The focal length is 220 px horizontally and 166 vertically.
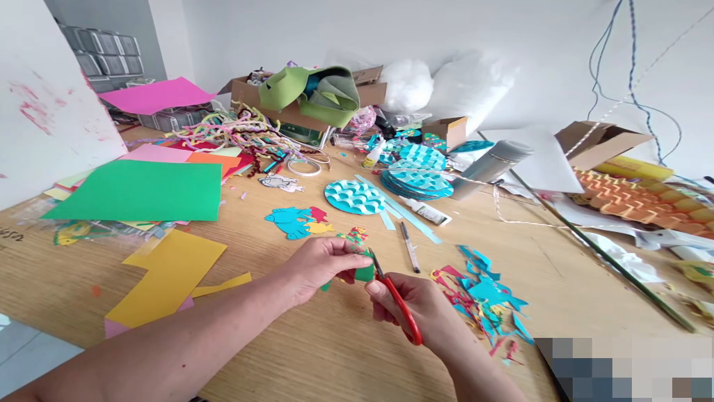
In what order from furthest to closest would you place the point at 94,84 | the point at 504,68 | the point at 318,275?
the point at 504,68 → the point at 94,84 → the point at 318,275

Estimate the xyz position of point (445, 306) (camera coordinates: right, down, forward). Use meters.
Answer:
(0.082, 0.137, 0.265)

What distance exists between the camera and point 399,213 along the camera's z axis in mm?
531

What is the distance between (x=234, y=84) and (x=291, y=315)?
0.694m

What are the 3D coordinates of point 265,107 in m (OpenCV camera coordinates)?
(-0.196, -0.274, 0.427)

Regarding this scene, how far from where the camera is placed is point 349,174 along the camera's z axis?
0.602 m

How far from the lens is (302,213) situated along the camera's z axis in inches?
16.68

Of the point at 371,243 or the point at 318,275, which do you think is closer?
the point at 318,275

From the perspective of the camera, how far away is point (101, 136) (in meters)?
0.289

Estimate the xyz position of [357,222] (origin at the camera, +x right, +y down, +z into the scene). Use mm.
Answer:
(-3, 56, 463)

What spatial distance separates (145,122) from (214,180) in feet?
1.312

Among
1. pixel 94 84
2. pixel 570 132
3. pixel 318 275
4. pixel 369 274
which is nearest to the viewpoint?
pixel 318 275

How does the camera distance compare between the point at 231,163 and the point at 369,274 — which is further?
the point at 231,163

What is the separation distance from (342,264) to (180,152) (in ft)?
1.611

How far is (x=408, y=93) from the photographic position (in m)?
0.830

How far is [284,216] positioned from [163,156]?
34.1 centimetres

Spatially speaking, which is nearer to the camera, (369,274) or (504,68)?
(369,274)

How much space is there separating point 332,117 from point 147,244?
1.527ft

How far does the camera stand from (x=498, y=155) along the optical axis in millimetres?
570

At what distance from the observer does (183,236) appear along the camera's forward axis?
0.290m

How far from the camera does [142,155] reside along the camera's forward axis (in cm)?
37.1

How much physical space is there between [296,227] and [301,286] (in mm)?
180

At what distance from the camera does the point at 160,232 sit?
279 mm
